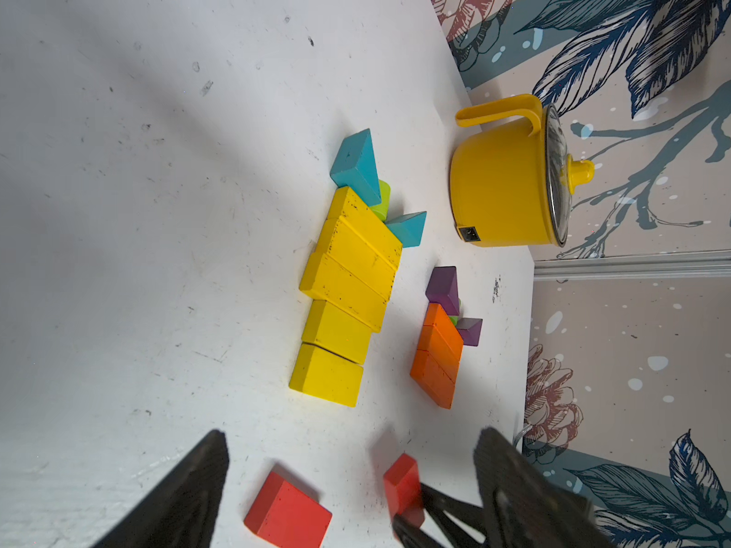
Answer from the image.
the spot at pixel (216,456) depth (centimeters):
9
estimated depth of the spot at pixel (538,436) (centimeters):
75
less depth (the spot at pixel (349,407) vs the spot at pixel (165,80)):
spot at pixel (165,80)
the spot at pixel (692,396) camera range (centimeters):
63
